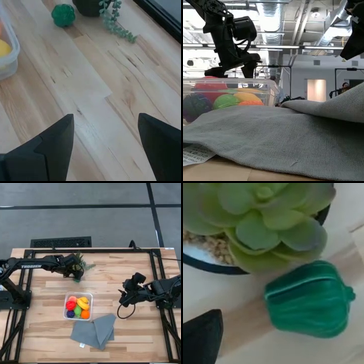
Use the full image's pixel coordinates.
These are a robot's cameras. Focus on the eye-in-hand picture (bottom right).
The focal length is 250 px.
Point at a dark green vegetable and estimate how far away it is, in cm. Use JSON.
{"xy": [309, 298], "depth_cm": 15.1}
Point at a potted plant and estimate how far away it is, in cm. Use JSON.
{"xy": [251, 204], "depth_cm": 10.2}
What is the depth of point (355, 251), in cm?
19.6
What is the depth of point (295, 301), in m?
0.154
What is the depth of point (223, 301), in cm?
17.6
